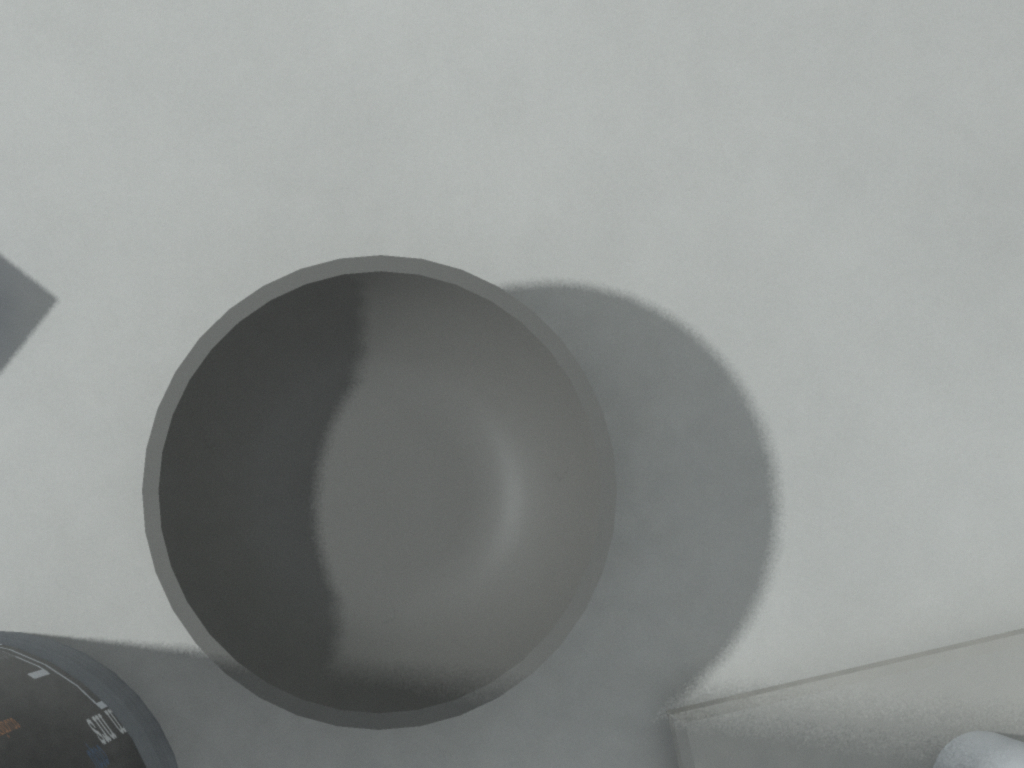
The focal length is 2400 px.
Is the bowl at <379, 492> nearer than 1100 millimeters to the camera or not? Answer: yes
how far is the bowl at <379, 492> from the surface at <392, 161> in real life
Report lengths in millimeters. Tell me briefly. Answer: They're about 66 millimeters apart.
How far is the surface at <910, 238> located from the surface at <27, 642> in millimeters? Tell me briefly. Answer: It's about 188 millimeters.
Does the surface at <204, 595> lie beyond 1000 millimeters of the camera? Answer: no
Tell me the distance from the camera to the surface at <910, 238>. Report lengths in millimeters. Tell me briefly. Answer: It's about 477 millimeters away.
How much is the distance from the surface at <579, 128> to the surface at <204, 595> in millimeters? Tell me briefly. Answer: Close to 118 millimeters.
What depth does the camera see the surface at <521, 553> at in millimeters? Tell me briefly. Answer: I'd say 462 millimeters.
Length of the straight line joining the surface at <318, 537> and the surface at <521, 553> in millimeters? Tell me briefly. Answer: Around 40 millimeters.
